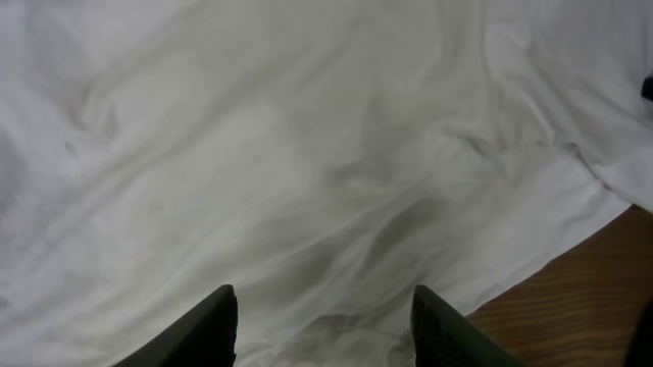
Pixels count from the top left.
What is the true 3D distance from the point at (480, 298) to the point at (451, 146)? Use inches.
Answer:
6.0
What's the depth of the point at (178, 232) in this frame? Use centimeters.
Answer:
19.6
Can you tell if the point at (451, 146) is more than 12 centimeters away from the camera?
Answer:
yep
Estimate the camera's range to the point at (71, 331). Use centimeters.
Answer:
18.6
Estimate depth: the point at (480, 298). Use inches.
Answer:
12.1
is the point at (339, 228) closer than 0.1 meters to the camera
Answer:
nope
